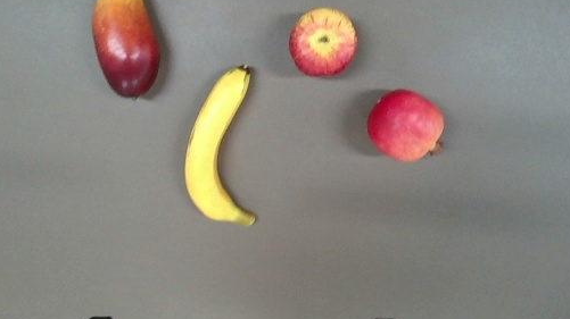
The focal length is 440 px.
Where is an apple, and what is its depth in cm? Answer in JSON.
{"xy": [324, 40], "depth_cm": 44.0}
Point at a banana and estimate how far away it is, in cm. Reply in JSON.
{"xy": [211, 198], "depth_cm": 51.9}
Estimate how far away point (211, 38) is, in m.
0.507
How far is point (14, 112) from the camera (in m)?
0.539
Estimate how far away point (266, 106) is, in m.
0.523
